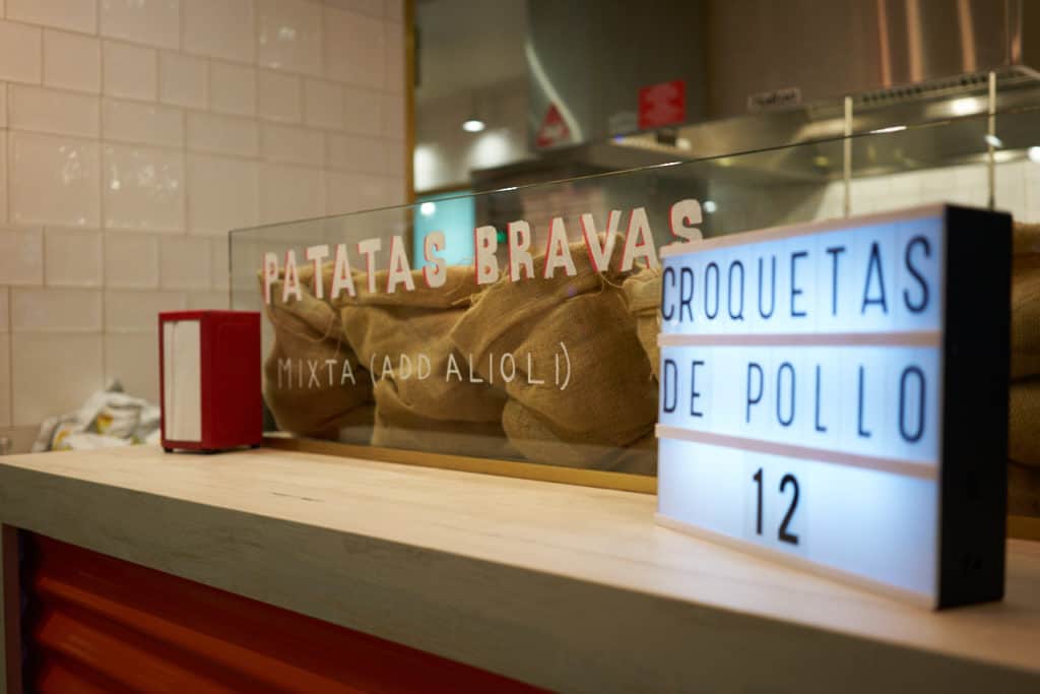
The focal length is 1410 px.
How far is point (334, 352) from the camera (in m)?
1.609
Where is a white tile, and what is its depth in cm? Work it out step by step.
Position in the image: (54, 181)
Edges: (9, 141), (100, 221)
Apparent size = √((100 − 9)² + (221 − 141)²) = 121 px
Physical size ≈ 18.6 cm
Distance = focal length × physical size / apparent size = 1410 × 18.6 / 121 = 216.7 cm
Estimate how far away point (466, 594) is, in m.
1.041
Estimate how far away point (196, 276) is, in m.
2.383
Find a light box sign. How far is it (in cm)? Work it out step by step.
Position in the image: (845, 396)
Edges: (767, 231), (938, 606)
Apparent size = √((938 − 767)² + (606 − 231)²) = 412 px
Physical size ≈ 28.3 cm
Distance = focal length × physical size / apparent size = 1410 × 28.3 / 412 = 96.9 cm
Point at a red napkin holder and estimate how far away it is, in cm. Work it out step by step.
Position in the image: (210, 380)
Edges: (208, 311), (212, 451)
Apparent size = √((212 − 208)² + (451 − 311)²) = 140 px
Physical size ≈ 16.4 cm
Distance = focal length × physical size / apparent size = 1410 × 16.4 / 140 = 165.2 cm
